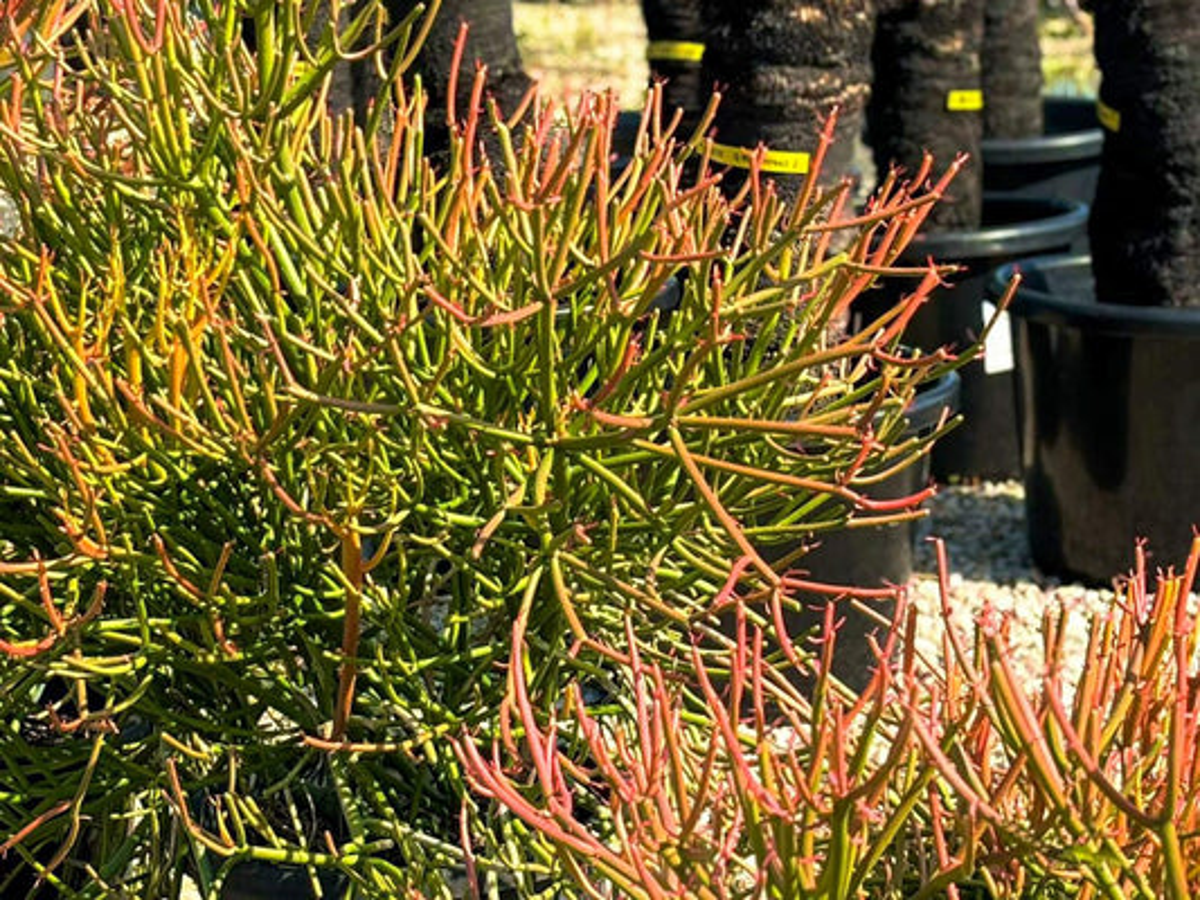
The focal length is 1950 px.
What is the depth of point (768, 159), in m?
4.199
